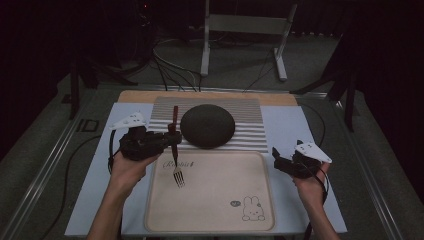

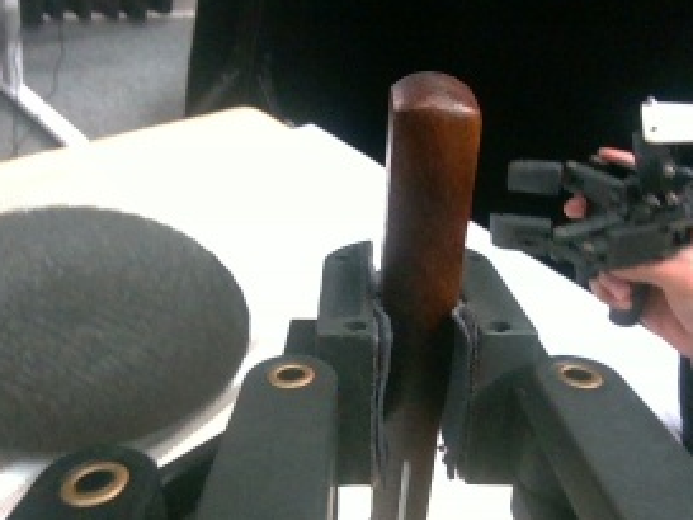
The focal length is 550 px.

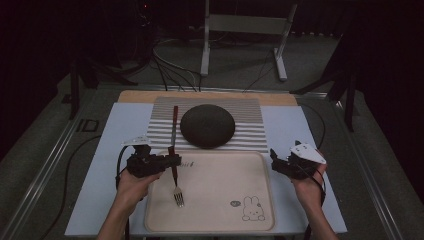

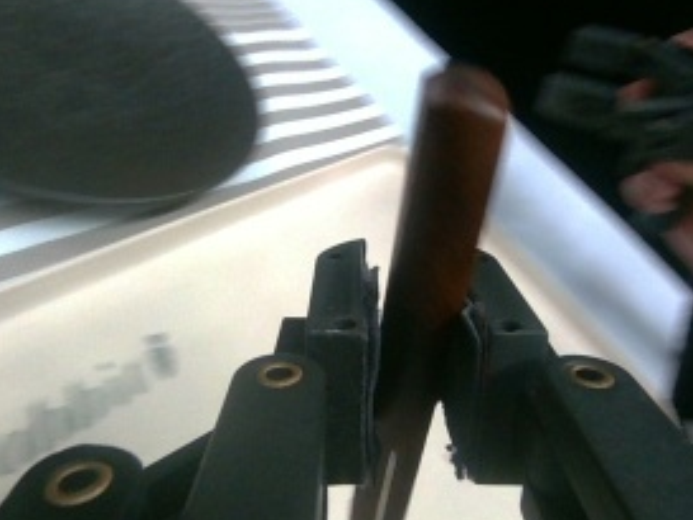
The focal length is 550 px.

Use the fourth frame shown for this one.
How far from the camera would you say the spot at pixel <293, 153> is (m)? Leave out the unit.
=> 0.350
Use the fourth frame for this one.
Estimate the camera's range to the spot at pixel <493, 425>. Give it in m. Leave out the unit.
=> 0.080
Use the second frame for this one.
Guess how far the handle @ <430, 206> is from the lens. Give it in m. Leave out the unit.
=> 0.079
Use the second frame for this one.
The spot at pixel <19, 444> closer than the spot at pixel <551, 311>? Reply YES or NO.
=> YES
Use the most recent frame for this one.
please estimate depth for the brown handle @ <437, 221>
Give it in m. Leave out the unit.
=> 0.080
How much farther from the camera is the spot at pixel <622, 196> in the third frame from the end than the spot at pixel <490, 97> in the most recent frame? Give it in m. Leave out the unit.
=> 0.304
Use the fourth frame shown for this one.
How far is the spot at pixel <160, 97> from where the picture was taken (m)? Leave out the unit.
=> 0.305
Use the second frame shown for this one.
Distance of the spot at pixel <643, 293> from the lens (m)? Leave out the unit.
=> 0.396
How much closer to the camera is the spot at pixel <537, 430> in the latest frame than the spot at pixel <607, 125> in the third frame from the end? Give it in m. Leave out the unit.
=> 0.991
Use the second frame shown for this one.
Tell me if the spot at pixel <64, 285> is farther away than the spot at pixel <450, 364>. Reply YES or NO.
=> YES
